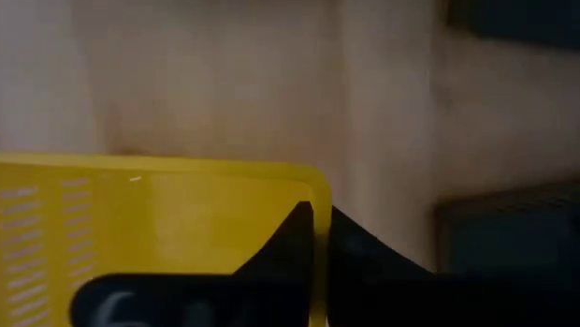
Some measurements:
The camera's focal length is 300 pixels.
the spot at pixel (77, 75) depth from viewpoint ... 0.167 m
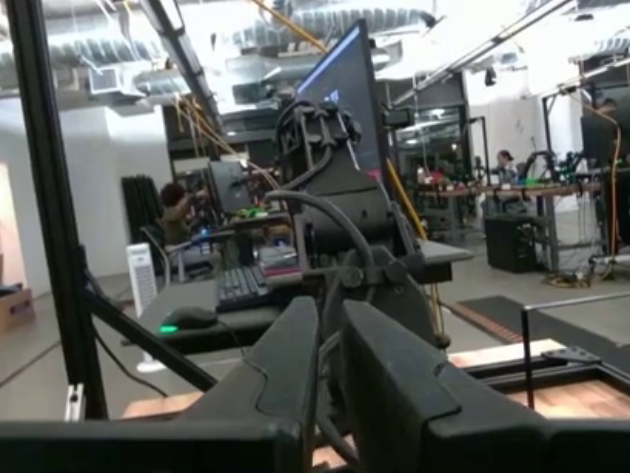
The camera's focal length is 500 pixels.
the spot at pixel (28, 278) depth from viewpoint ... 5.006 m
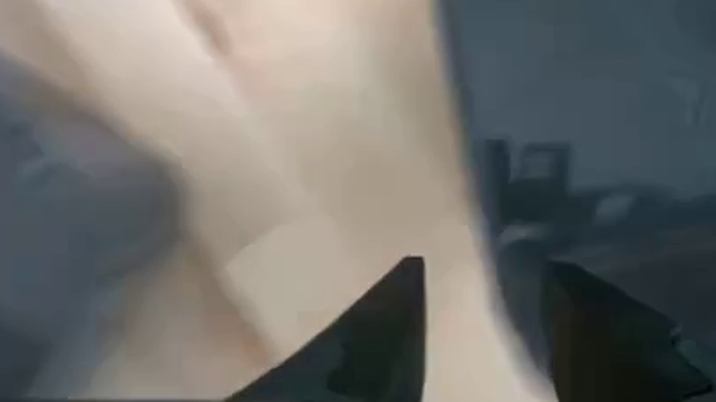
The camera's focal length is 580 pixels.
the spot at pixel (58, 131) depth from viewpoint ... 0.225 m
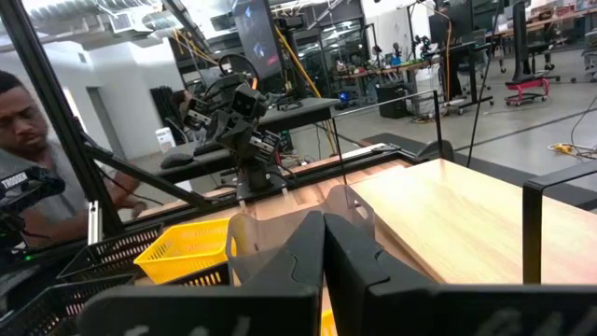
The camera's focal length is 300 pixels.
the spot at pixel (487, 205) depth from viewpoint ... 0.395 m
